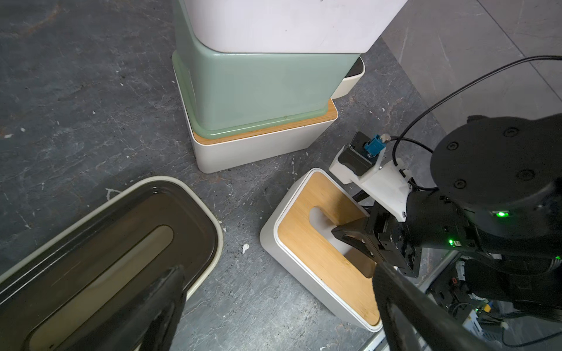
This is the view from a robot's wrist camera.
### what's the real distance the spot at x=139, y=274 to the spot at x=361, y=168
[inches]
My estimate is 9.3 inches.

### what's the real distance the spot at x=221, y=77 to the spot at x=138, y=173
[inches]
My estimate is 7.8 inches.

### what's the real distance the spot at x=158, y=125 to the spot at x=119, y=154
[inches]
My estimate is 2.5 inches.

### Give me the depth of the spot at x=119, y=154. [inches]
It's about 10.7 inches away.

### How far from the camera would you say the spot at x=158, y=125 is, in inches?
I'd estimate 11.9 inches.

